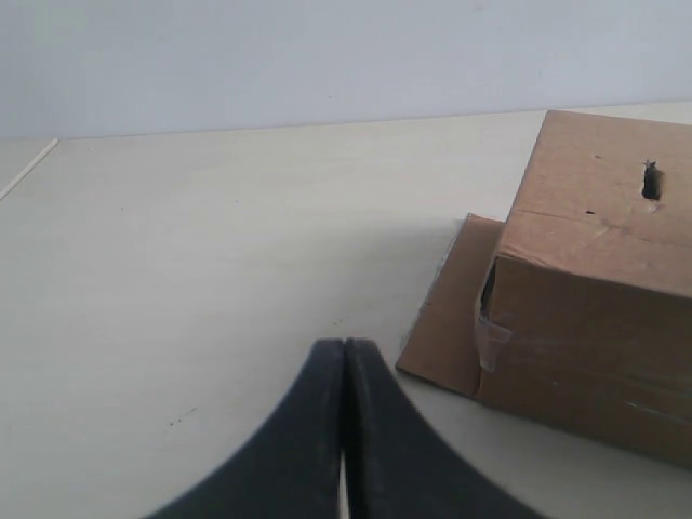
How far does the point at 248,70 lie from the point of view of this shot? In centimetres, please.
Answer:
63.9 centimetres.
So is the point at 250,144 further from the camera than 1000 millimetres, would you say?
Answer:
Nope.
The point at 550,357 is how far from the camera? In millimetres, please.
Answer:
268 millimetres.
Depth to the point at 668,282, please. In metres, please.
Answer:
0.231 metres.
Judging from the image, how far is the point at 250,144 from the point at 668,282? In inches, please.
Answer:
19.9 inches.
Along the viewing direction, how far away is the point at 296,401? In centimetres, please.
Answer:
8.8 centimetres.
